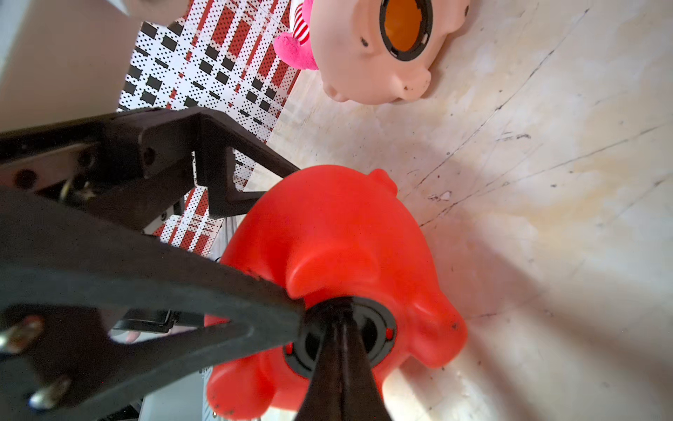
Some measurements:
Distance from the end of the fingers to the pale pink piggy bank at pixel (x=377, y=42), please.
6.3 inches
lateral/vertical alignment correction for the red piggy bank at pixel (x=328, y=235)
0.2 inches to the left / 1.8 inches up
